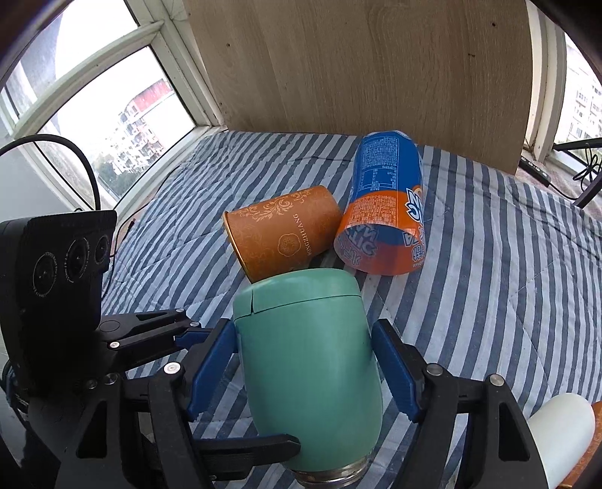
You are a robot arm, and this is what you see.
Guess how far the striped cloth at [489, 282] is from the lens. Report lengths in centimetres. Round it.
approximately 15 centimetres
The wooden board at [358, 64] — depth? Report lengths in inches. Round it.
approximately 9 inches
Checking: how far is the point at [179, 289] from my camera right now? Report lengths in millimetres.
approximately 236 millimetres
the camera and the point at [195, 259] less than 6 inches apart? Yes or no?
no
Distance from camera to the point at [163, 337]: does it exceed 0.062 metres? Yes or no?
yes
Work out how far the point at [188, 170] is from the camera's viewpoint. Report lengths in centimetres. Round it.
approximately 39 centimetres
